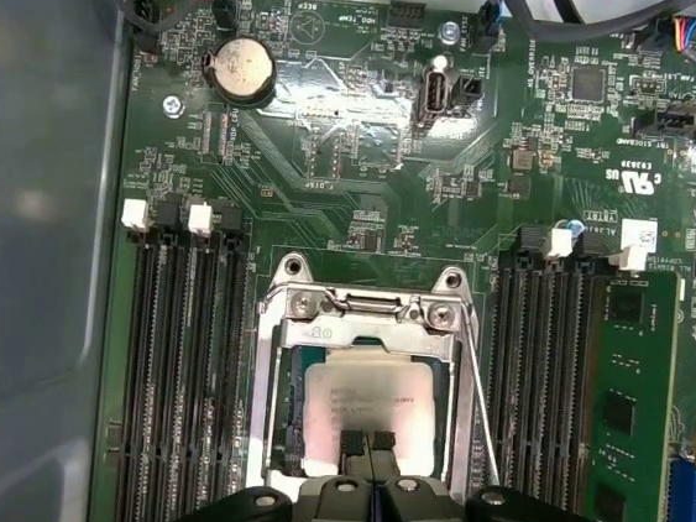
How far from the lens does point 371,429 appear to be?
0.525 feet

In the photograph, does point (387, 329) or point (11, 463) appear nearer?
point (11, 463)

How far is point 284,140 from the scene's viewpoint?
171 millimetres

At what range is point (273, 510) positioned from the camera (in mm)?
101

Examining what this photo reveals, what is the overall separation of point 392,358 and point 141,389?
0.085 metres

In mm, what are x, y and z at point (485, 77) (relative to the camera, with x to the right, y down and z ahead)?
(49, -66, 176)

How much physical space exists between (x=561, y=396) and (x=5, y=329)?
0.552ft

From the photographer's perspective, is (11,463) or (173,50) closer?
(11,463)

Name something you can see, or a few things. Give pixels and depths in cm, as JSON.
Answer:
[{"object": "green board", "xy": [354, 171], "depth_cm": 17.2}, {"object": "coin battery", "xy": [240, 67], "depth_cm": 16.5}, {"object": "cpu cover", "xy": [364, 329], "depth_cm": 16.4}, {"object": "green memory stick", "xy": [638, 381], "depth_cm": 15.0}]

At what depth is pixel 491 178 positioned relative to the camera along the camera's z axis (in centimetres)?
17.5

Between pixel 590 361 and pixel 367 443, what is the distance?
82 mm

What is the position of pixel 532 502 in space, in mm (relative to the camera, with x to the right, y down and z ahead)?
(39, 51, 103)

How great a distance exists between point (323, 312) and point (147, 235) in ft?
0.206

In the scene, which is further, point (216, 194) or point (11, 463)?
point (216, 194)

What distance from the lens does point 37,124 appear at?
0.123m

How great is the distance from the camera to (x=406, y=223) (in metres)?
0.172

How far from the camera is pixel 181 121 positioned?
0.555 ft

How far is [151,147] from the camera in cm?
16.8
